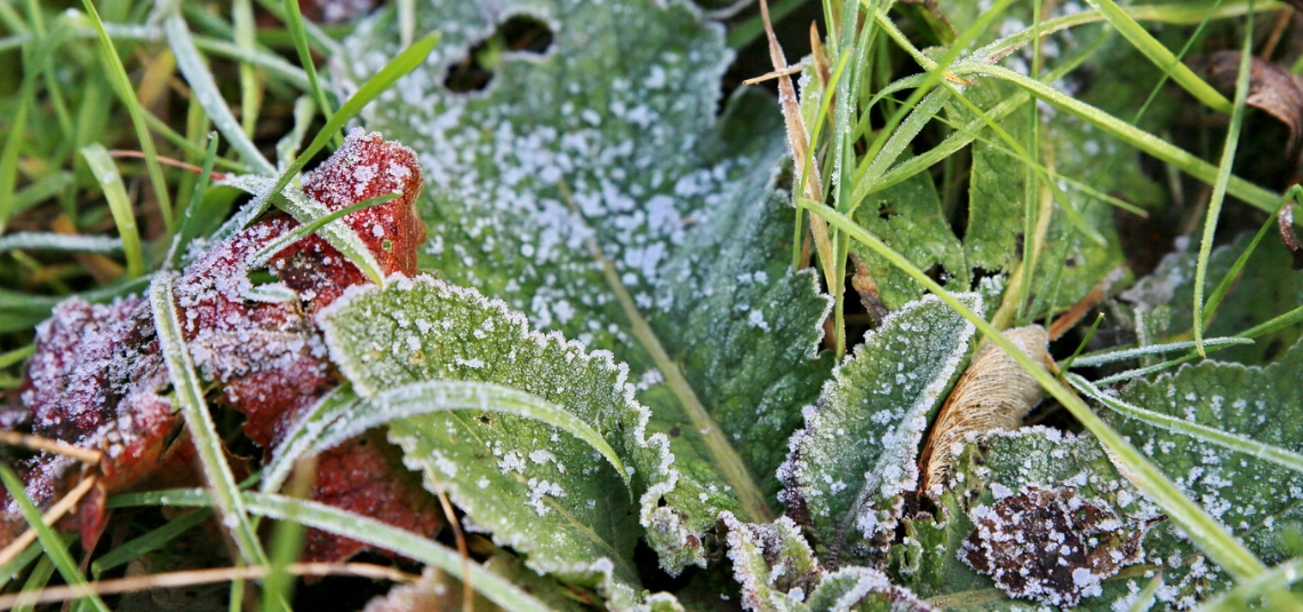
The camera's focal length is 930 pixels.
Operator: Would the frosted leaf at x=510, y=445 go between two walls 2 inches apart? True or false?
Robot: true
Operator: Is the dry seed pod more than 1 inch wide, edge to edge? True or false?
Robot: false
Operator: Find which of the dry seed pod and the grass blade at x=1090, y=420 lies farther from the camera.
Robot: the dry seed pod
